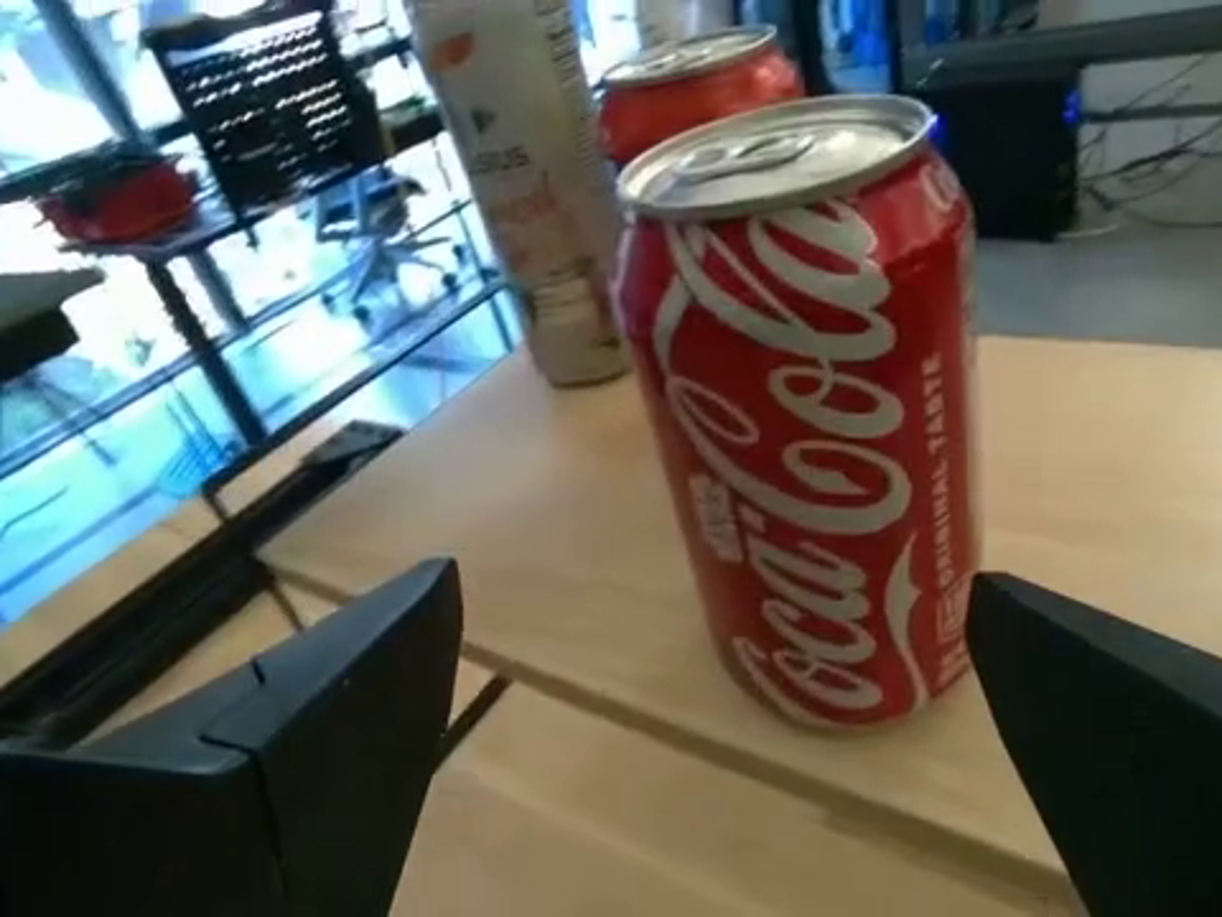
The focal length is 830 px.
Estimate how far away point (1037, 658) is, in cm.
9.2
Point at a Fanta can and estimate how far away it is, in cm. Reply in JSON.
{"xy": [693, 72], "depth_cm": 23.0}
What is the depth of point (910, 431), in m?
0.142
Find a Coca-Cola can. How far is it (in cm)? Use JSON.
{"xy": [808, 406], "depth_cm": 13.7}
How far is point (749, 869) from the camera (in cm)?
32.0
